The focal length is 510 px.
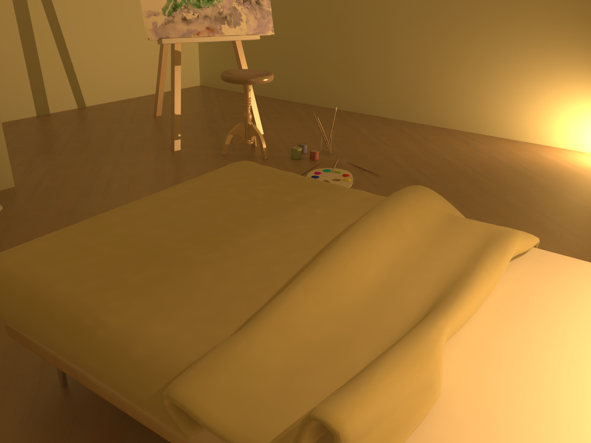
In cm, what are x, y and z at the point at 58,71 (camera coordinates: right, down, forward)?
(-204, -129, 440)

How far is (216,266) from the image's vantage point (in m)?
1.32

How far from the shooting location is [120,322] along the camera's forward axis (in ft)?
3.59

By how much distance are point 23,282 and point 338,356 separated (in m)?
0.78

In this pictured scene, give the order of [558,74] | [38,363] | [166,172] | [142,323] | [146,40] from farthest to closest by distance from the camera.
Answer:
1. [146,40]
2. [558,74]
3. [166,172]
4. [38,363]
5. [142,323]

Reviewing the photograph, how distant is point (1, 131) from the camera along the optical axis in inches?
108

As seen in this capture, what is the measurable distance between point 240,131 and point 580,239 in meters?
2.16

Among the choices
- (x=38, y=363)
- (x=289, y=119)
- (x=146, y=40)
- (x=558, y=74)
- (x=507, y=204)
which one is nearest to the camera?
(x=38, y=363)

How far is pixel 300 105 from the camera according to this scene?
16.7ft

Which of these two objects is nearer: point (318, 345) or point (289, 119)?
point (318, 345)

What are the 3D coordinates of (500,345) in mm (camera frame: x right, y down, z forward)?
(453, 275, 1131)

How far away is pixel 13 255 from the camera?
4.37 feet

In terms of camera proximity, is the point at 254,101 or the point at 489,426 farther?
the point at 254,101

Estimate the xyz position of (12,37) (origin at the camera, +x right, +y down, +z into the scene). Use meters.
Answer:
(-2.22, -1.45, 4.02)

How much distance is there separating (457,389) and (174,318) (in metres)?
0.60

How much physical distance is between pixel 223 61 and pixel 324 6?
4.55ft

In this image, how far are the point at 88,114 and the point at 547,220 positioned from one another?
3708 millimetres

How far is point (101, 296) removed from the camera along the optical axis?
3.87 ft

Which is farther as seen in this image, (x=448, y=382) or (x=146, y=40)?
(x=146, y=40)

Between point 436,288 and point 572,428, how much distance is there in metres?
0.43

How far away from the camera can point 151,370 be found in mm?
993

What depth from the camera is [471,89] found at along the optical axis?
423cm

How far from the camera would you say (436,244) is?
1488 millimetres
